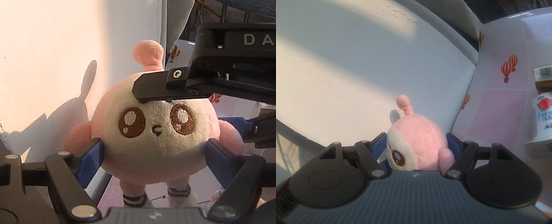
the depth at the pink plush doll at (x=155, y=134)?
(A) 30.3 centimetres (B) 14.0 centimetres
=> B
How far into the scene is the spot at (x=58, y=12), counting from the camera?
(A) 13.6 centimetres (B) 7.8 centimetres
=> A
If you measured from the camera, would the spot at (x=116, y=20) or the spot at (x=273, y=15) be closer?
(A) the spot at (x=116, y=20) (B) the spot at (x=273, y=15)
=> A
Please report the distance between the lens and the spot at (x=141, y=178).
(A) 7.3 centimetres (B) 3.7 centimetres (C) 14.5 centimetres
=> C
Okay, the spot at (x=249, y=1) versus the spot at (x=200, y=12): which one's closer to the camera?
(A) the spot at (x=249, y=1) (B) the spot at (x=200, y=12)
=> A
